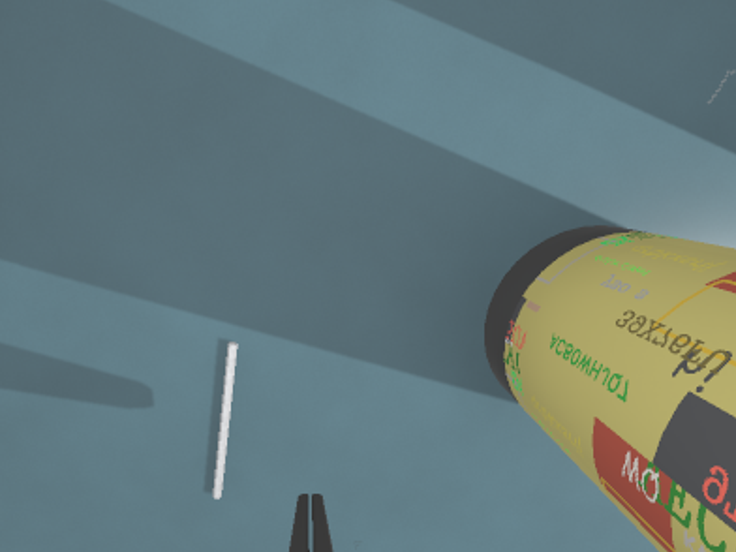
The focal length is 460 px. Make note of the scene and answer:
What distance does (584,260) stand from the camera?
5.05 inches

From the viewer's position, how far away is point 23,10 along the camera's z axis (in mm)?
111

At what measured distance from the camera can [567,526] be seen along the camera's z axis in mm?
180

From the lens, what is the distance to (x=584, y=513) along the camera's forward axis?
18.0 centimetres

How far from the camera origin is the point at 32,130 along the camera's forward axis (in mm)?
118

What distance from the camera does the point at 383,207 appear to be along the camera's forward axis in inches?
5.51

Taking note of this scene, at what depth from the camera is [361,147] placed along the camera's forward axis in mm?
135

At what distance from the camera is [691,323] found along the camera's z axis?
0.091 meters

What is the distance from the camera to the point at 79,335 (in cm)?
13.3
